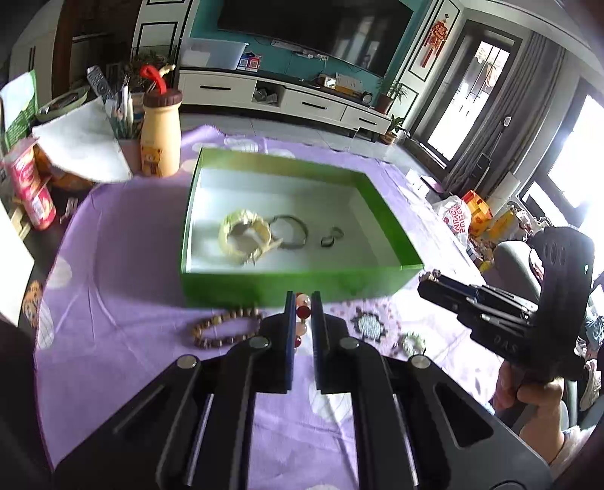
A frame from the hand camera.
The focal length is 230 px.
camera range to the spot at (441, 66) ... 183.8 centimeters
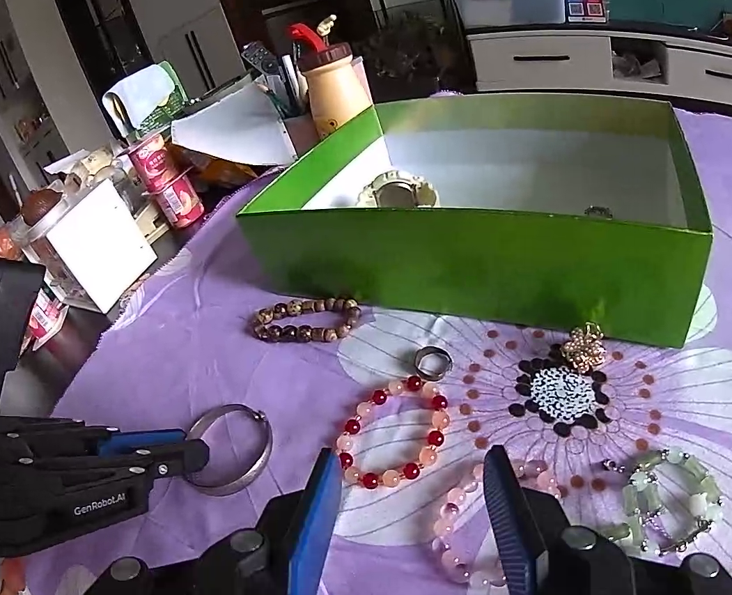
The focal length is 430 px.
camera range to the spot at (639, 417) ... 16.1 centimeters
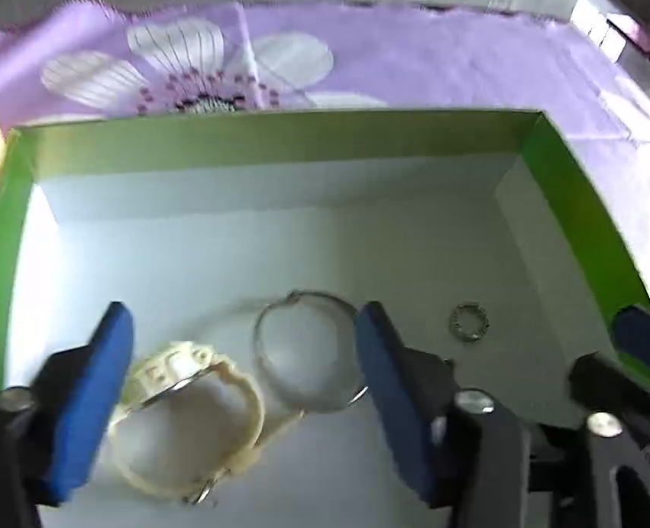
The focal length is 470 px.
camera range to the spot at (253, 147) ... 20.6 centimeters
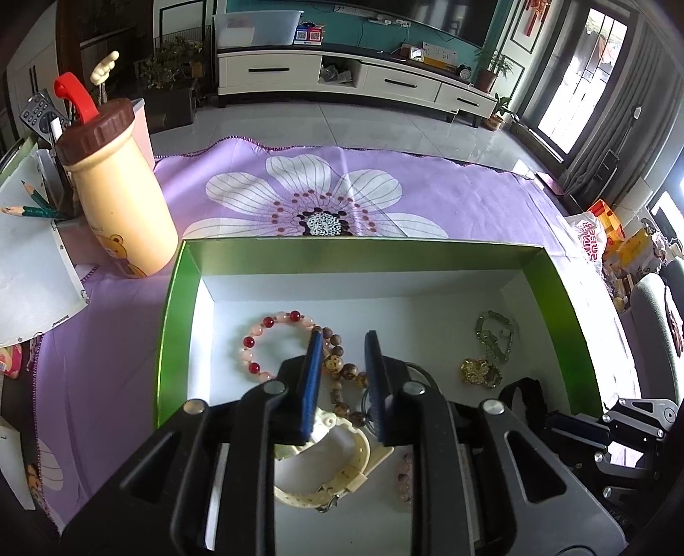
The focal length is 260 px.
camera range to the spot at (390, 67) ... 124.9 centimeters
